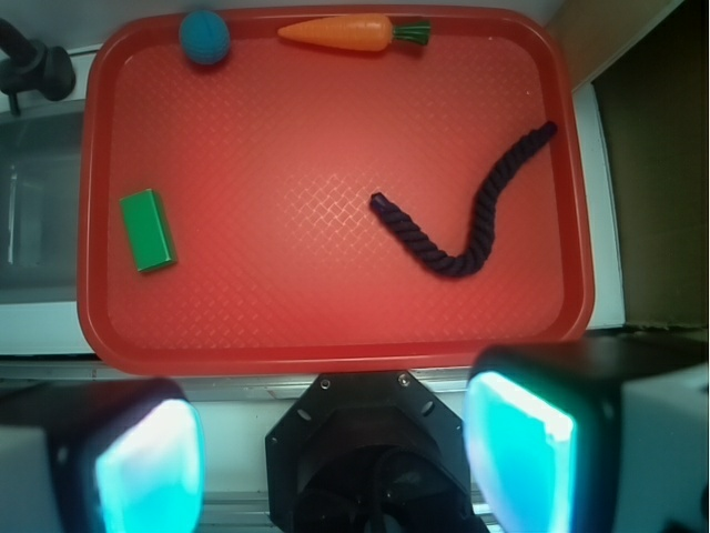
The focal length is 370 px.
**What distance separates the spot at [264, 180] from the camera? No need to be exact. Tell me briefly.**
The depth is 12 inches.

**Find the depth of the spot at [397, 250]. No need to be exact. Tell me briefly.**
Its depth is about 12 inches.

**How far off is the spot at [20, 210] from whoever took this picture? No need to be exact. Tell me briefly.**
12 inches or so.

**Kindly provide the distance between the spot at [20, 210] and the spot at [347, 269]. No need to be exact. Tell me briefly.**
Estimated: 11 inches.

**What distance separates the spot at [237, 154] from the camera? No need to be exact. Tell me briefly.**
About 12 inches.

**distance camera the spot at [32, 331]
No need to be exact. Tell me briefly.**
Roughly 11 inches.

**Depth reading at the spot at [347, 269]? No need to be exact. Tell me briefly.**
Depth: 11 inches.

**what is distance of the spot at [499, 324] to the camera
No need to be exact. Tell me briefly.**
That's 11 inches.

